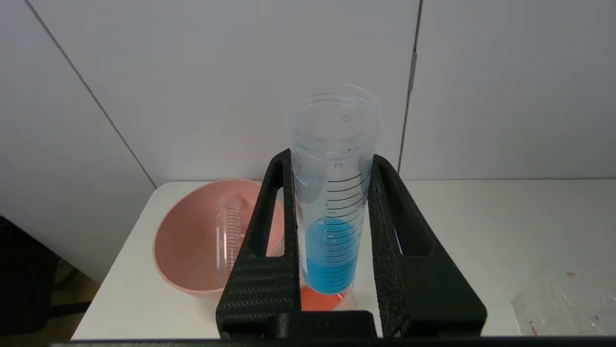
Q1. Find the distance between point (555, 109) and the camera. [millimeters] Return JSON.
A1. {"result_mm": 354}

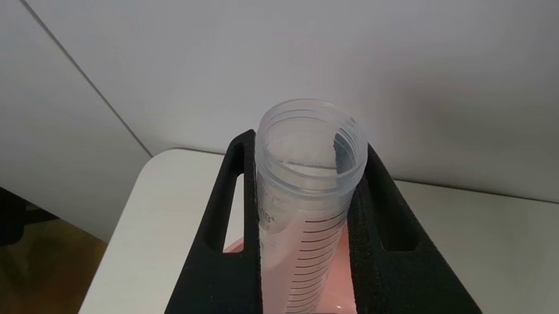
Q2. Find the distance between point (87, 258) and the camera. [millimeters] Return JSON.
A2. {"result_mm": 1069}

